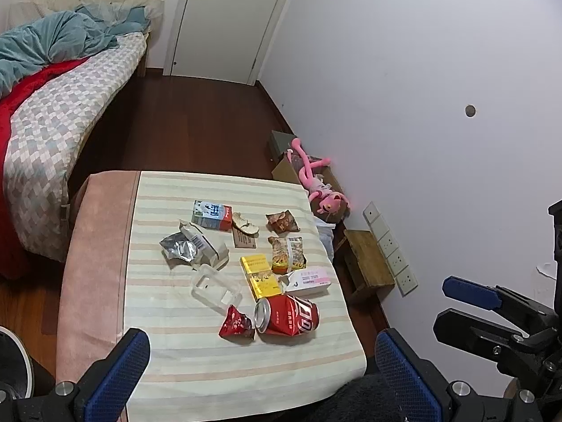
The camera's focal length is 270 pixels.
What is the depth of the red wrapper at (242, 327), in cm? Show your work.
Actual size ≈ 5.4 cm
Endpoints: (225, 320), (254, 332)
Size in the image = √((254 - 225)² + (332 - 320)²) = 31 px
Distance from the camera = focal length · actual size / size in the image = 270 · 5.4 / 31 = 47.0 cm
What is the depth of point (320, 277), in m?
0.57
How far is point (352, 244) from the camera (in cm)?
107.8
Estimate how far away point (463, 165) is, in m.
0.72
